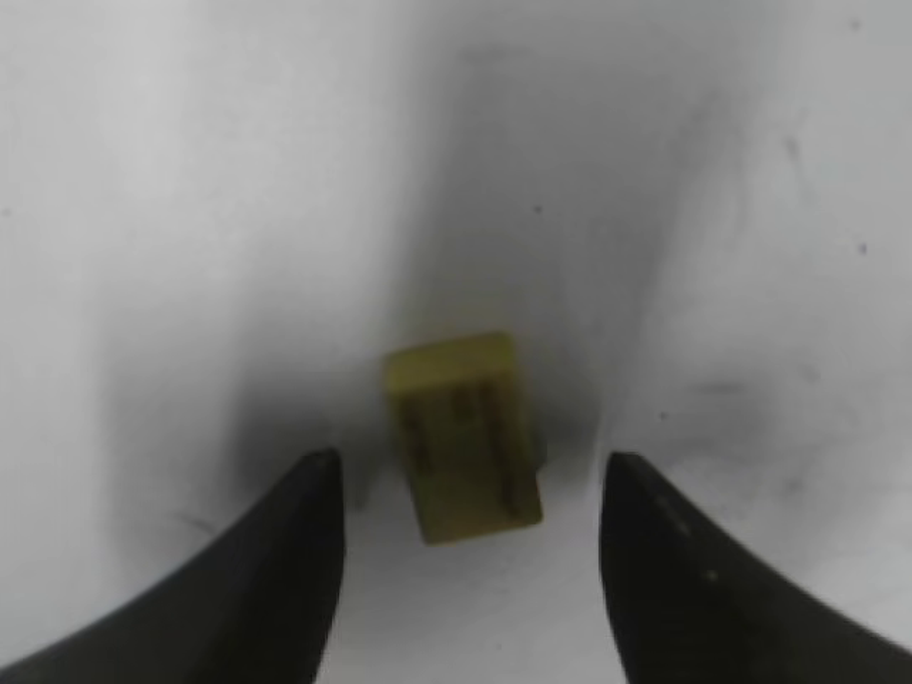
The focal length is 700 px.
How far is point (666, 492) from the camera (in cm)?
10.1
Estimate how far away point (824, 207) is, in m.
0.113
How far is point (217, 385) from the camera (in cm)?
12.0
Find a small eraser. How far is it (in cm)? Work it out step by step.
Pixel: (465, 439)
Opposite edges: (444, 340), (486, 535)
Size in pixels = √((486 − 444)² + (535 − 340)²) = 199 px
True size ≈ 3.5 cm
Depth = focal length × true size ÷ size in pixels = 700 × 3.5 ÷ 199 = 12.3 cm
